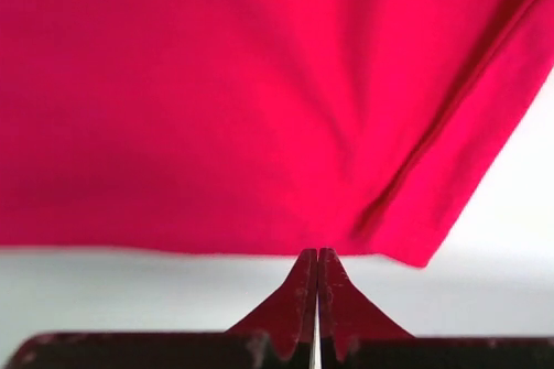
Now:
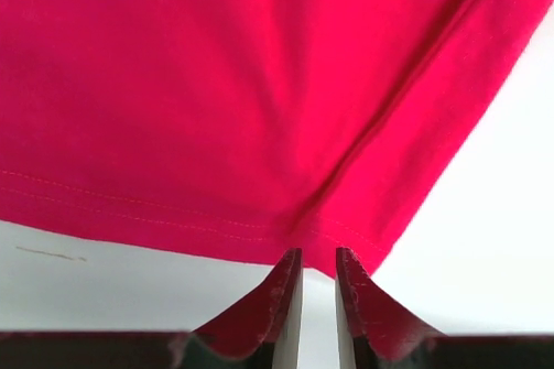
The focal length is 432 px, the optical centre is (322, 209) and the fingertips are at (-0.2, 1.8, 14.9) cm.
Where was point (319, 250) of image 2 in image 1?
[388, 241]
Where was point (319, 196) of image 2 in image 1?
[385, 197]
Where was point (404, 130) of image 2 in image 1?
[457, 136]
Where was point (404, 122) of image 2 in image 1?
[457, 130]
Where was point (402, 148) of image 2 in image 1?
[456, 151]
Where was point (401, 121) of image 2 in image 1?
[454, 129]
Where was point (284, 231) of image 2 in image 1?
[355, 228]
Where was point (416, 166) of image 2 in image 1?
[467, 166]
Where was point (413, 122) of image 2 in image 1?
[465, 129]
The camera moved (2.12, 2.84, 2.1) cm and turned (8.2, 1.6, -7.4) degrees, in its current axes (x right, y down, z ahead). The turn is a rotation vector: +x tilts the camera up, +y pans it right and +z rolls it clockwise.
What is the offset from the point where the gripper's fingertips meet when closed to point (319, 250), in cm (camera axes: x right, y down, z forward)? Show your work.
In image 1: (388, 241)
Lens distortion: small
Corrected for the turn = (388, 241) rotated by (-8.2, -1.6, 7.4) degrees = (368, 312)
Parallax in y = 312 − 250 = 62 px
Pixels from centre = 312 − 209 = 103 px
Depth = (focal length × move down − pixels from centre × move ahead) / parallax = (432 × 2.84 − 103 × 2.1) / 62 = (1226.88 − 216.3) / 62 = 1010.58 / 62 = 16.3 cm
Right of the camera = (x − centre x) × depth / focal length = (319 − 322) × 16.3 / 432 = -0.1 cm
Down from the camera = (y − centre y) × depth / focal length = (250 − 209) × 16.3 / 432 = 1.5 cm
Offset = (right, down, depth) − fingertips = (-0.1, 1.5, 16.3) − (-0.2, 1.8, 14.9) = (0.1, -0.3, 1.4) cm
If I closed now, would that point be between the fingertips? maybe
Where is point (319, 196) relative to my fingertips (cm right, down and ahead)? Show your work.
In image 1: (385, 197)
Lens distortion: small
Corrected for the turn = (385, 197) rotated by (-8.2, -1.6, 7.4) degrees = (370, 266)
Parallax in y = 266 − 196 = 70 px
Pixels from centre = 266 − 209 = 57 px
Depth = (focal length × move down − pixels from centre × move ahead) / parallax = (432 × 2.84 − 57 × 2.1) / 70 = (1226.88 − 119.7) / 70 = 1107.18 / 70 = 15.8 cm
Right of the camera = (x − centre x) × depth / focal length = (319 − 322) × 15.8 / 432 = -0.1 cm
Down from the camera = (y − centre y) × depth / focal length = (196 − 209) × 15.8 / 432 = -0.5 cm
Offset = (right, down, depth) − fingertips = (-0.1, -0.5, 15.8) − (-0.2, 1.8, 14.9) = (0.1, -2.3, 0.9) cm
If I closed now, would that point be between the fingertips? no
